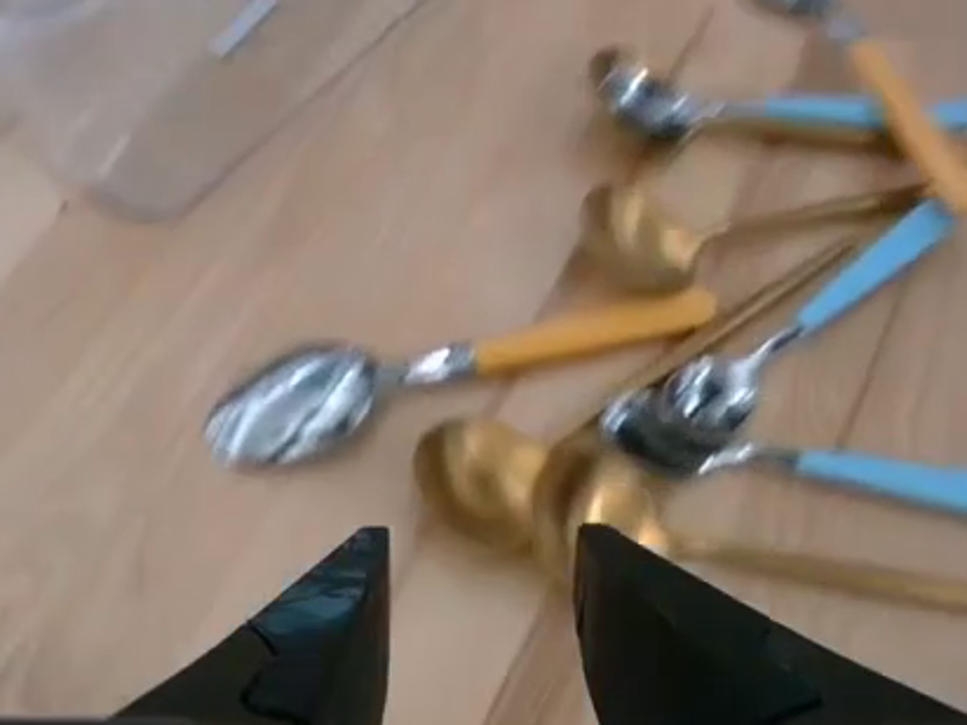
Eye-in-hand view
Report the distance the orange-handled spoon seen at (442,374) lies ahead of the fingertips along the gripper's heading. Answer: around 6.6 in
